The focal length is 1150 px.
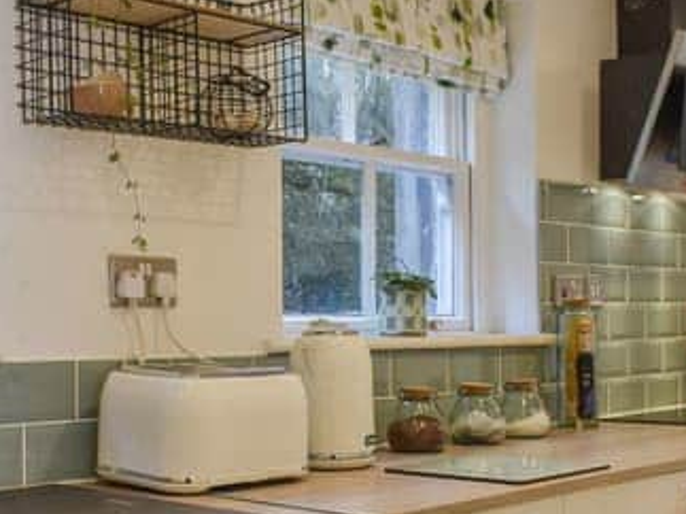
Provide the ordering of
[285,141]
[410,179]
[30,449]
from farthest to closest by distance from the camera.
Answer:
[410,179], [285,141], [30,449]

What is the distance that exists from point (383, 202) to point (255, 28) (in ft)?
2.83

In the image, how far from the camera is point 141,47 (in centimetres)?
221

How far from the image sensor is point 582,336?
310 cm

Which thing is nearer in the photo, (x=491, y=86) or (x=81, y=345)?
(x=81, y=345)

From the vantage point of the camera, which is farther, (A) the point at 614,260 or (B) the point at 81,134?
(A) the point at 614,260

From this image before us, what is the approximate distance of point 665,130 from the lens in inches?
133

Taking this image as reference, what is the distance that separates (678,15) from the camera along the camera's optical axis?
343 centimetres

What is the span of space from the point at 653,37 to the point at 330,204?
121 cm

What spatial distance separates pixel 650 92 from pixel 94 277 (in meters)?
1.85

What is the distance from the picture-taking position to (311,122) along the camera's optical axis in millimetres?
2809

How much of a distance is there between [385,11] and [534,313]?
0.92m

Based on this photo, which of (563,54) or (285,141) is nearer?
(285,141)

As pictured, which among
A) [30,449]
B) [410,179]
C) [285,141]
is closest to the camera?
[30,449]

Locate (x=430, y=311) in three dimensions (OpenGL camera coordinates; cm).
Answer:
(23, -15, -311)

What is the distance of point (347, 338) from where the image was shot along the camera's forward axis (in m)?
2.30

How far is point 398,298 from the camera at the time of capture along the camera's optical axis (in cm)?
286

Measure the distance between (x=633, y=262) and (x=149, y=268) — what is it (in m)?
1.88

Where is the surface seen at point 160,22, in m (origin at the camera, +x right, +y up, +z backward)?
(-0.35, 0.44, -2.20)

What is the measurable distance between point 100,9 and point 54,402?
0.71 metres

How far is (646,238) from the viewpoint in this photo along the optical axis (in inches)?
143

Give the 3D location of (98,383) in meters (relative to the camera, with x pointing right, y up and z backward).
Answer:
(-0.45, -0.23, -2.09)

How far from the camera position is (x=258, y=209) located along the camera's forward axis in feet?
7.94
